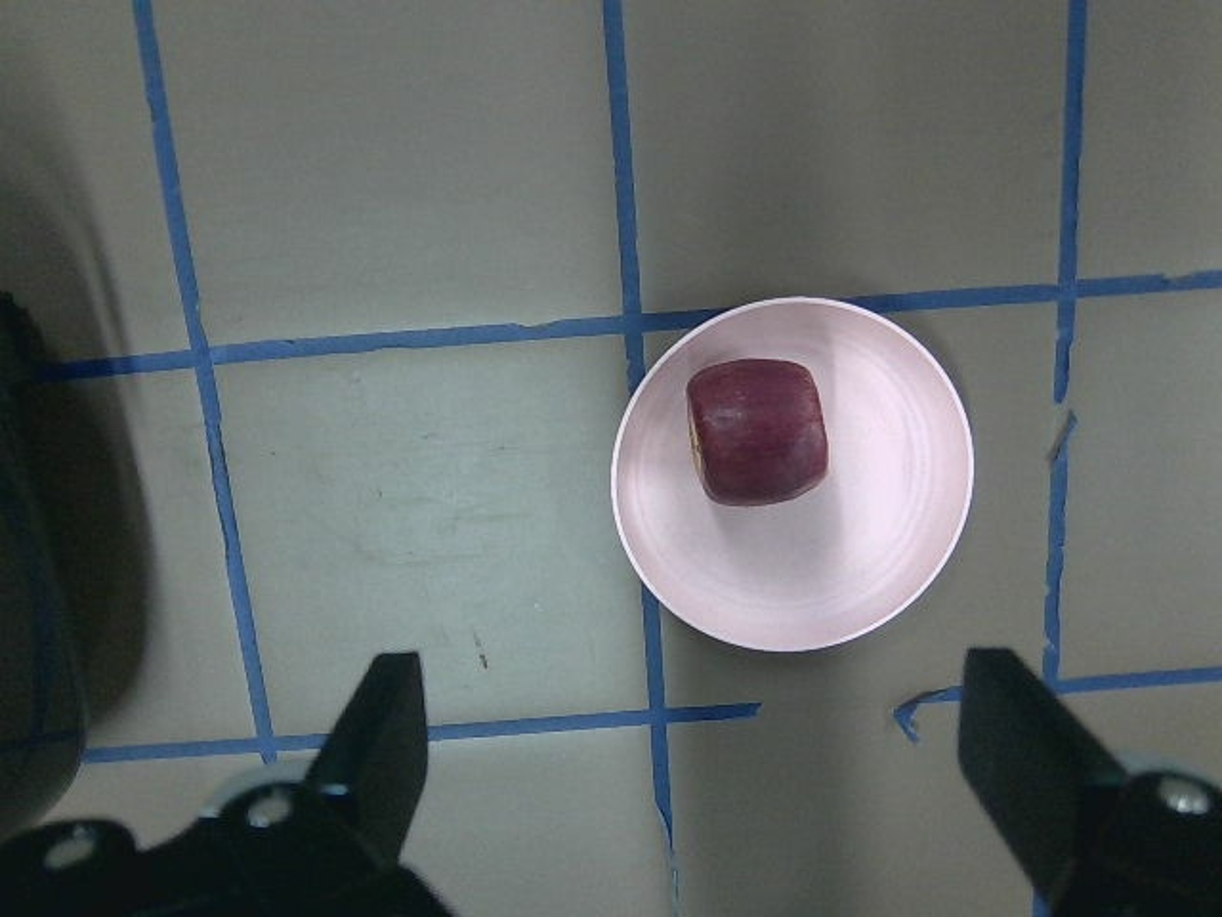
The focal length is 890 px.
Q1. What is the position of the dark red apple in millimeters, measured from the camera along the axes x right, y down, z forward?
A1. 60, -21, 425

